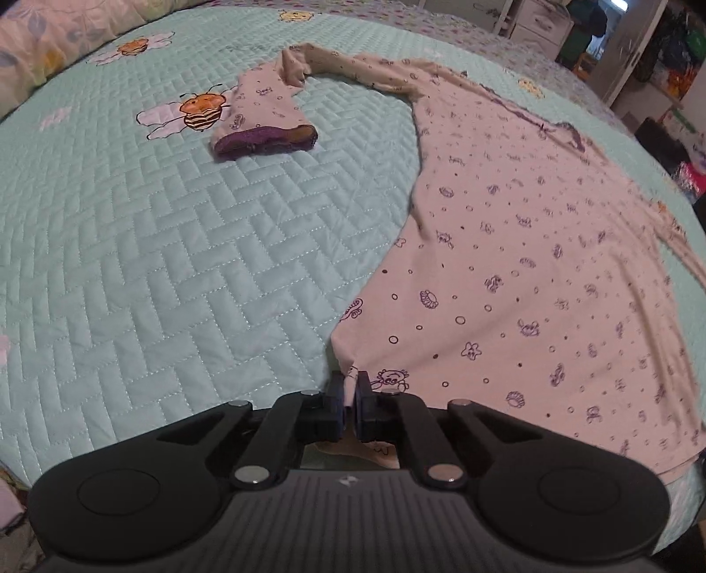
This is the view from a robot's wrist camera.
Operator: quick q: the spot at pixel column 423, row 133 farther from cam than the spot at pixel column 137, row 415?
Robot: yes
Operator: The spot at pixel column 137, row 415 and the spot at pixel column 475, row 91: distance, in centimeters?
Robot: 55.0 cm
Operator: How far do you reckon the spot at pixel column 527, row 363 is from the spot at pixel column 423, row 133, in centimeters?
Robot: 23.1 cm
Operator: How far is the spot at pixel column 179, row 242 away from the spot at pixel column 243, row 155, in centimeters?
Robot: 9.7 cm
